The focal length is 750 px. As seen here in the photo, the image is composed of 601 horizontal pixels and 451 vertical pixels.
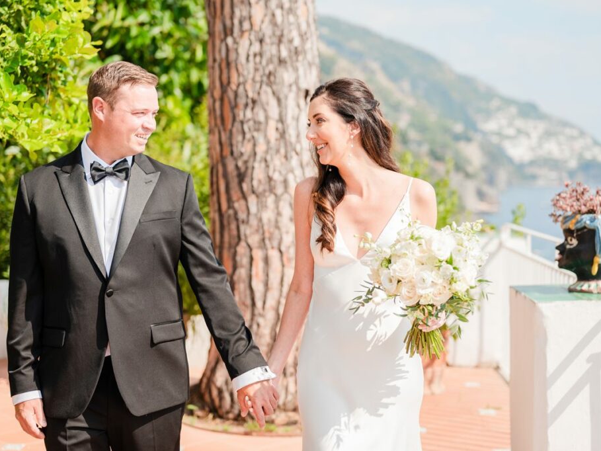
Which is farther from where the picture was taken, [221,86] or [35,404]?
[221,86]

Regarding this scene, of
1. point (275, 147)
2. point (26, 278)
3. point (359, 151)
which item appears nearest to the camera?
point (26, 278)

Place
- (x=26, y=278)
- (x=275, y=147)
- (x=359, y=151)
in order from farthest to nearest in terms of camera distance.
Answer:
(x=275, y=147)
(x=359, y=151)
(x=26, y=278)

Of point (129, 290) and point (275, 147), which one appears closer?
point (129, 290)

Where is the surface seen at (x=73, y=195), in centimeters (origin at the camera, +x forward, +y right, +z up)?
(259, -78, 10)

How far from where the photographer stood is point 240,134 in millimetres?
5274

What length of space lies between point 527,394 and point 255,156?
8.27 ft

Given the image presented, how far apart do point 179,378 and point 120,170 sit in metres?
0.77

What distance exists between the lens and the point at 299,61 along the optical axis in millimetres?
5289

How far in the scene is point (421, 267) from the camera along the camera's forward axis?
2.68m

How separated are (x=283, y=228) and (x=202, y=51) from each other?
4068 mm

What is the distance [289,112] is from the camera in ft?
17.3

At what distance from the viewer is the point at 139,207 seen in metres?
2.62

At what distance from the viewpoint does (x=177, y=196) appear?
2731 millimetres

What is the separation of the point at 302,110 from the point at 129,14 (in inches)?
154

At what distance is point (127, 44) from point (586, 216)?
5.98 metres

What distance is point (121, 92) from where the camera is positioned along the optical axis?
2594 millimetres

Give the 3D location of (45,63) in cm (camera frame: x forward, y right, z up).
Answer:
(357, -121, 77)

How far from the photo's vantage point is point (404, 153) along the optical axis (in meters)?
8.15

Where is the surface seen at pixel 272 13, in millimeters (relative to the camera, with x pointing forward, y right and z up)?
(5199, -192, 1462)

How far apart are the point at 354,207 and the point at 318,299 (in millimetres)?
403

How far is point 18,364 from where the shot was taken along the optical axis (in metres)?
2.53

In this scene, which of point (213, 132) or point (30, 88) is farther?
point (213, 132)
